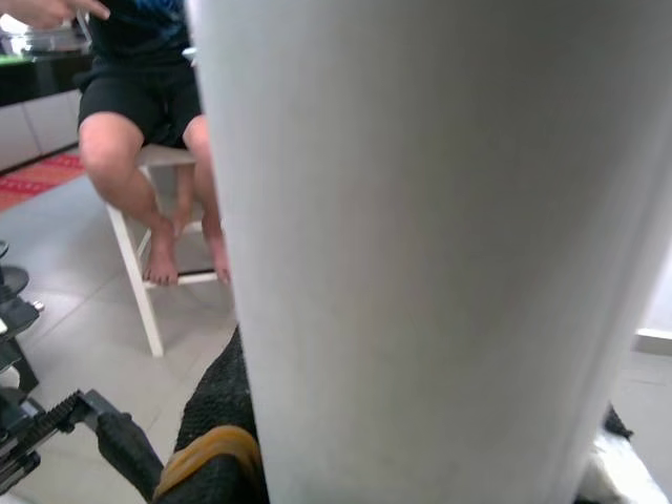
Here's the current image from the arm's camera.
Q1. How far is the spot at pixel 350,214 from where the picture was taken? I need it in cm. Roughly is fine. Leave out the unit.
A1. 5

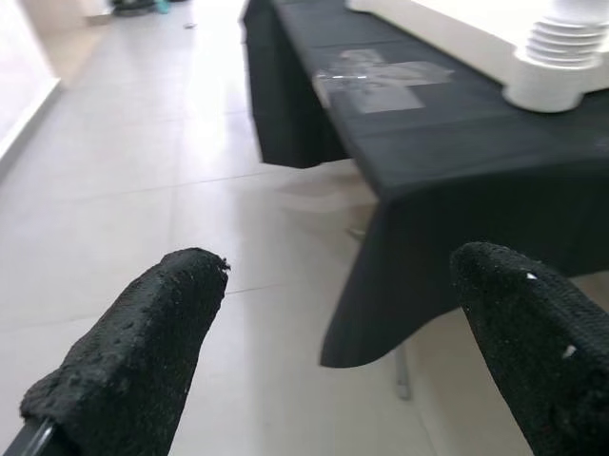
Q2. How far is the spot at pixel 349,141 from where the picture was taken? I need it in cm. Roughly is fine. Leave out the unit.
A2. 39

